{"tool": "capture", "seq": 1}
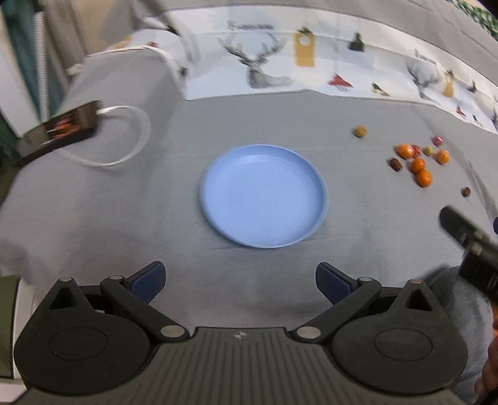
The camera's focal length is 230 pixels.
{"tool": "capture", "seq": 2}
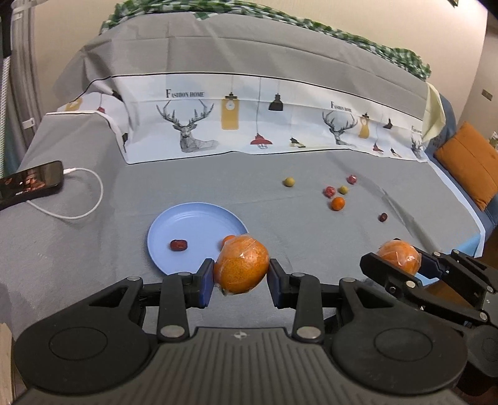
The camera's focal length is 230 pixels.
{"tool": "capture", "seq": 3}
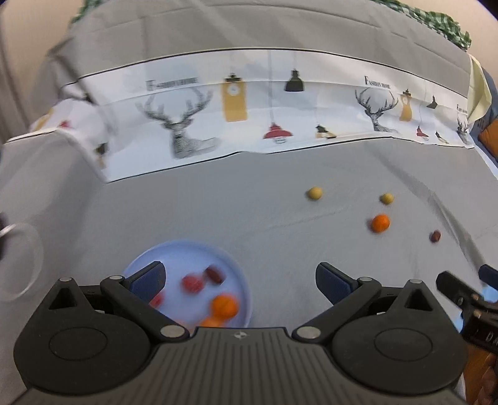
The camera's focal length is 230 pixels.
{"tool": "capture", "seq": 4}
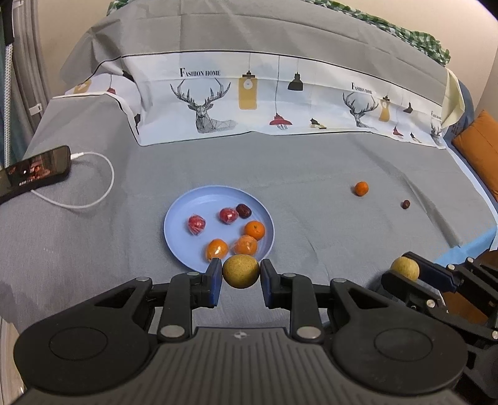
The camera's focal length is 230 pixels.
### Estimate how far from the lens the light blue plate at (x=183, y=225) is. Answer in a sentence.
I'd estimate 0.416 m.

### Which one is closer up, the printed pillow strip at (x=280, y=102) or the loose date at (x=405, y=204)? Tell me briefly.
The loose date, by the look of it.

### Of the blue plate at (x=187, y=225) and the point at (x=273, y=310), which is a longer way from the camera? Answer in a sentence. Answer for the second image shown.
My answer is the blue plate at (x=187, y=225).

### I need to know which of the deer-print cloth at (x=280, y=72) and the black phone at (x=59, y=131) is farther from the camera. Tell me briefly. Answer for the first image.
Looks like the deer-print cloth.

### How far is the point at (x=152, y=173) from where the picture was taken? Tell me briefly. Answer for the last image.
0.500 m.

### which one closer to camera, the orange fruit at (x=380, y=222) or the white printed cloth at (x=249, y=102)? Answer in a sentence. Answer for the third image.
The orange fruit is nearer.

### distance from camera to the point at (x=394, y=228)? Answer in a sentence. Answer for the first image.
That's 0.345 m.

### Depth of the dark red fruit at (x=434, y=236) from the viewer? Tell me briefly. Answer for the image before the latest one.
Roughly 0.372 m.

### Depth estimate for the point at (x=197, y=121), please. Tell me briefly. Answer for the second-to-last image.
Depth: 0.561 m.

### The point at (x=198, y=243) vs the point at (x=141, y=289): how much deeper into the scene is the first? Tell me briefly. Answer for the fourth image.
About 0.314 m further away.

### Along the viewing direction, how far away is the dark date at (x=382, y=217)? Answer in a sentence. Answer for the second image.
It's roughly 0.588 m from the lens.

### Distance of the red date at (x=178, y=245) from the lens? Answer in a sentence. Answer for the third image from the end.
It's roughly 0.416 m from the lens.

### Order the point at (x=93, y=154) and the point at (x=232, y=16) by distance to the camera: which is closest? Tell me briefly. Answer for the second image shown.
Should be the point at (x=93, y=154).

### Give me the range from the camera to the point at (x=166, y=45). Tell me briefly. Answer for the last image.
0.530 m.

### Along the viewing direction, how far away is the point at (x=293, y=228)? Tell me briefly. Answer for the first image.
Maybe 0.346 m.

